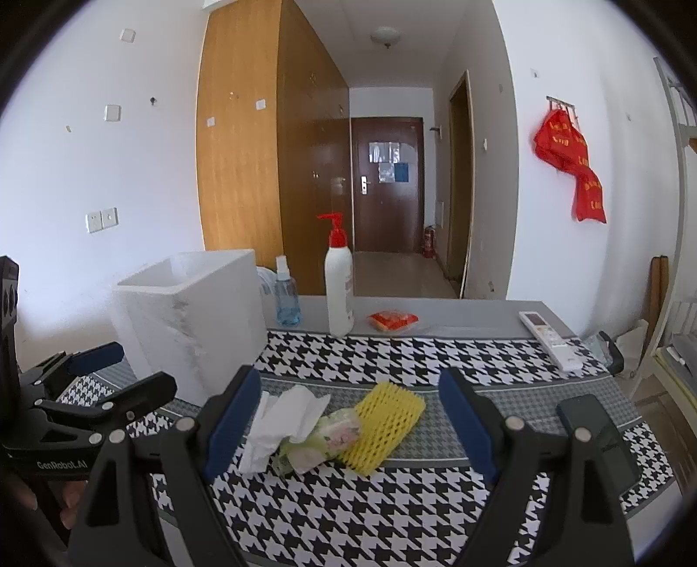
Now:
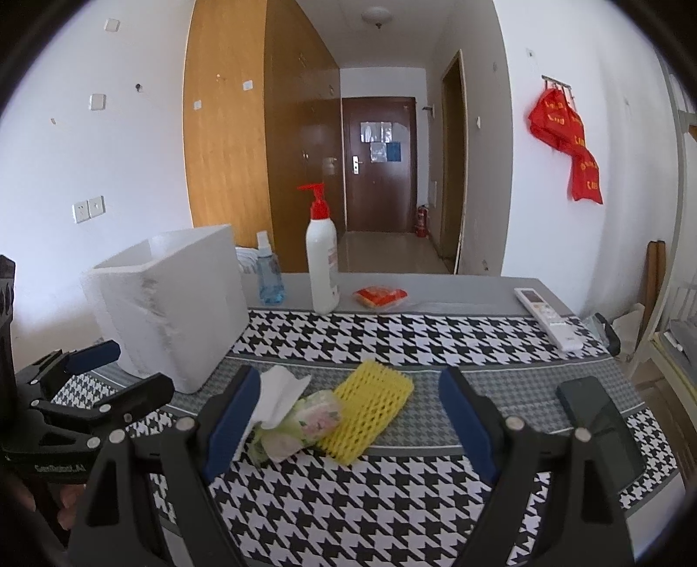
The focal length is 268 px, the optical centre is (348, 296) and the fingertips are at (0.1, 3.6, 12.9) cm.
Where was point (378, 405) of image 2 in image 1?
[393, 422]
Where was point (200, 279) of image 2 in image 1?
[226, 302]
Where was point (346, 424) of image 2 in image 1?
[364, 439]
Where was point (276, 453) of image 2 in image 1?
[300, 465]
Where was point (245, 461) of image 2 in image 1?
[269, 473]
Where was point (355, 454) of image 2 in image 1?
[373, 466]
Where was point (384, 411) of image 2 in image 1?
[399, 428]
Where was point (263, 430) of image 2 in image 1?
[291, 444]
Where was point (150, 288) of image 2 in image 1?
[181, 309]
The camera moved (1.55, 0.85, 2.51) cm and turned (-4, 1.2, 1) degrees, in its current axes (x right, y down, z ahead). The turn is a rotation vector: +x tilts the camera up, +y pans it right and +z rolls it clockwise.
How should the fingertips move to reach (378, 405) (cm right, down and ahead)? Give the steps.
Same point in image 1: (393, 422)
Lens distortion: too large to triangulate
Depth by eye ≈ 23.9 cm
Right of the camera ≈ 2.8 cm
Down from the camera ≈ 10.3 cm
Offset = (right, down, depth) - fingertips = (2.8, 10.3, 23.9) - (0.1, 3.6, 12.9) = (2.7, 6.7, 11.0) cm
Would closing now pinch that exact spot? no
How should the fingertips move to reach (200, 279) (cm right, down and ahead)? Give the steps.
Same point in image 1: (226, 302)
Lens distortion: too large to triangulate
Depth by eye ≈ 27.9 cm
Right of the camera ≈ -17.4 cm
Down from the camera ≈ -2.0 cm
Offset = (right, down, depth) - fingertips = (-17.4, -2.0, 27.9) - (0.1, 3.6, 12.9) = (-17.5, -5.6, 15.0) cm
Would closing now pinch that exact spot? no
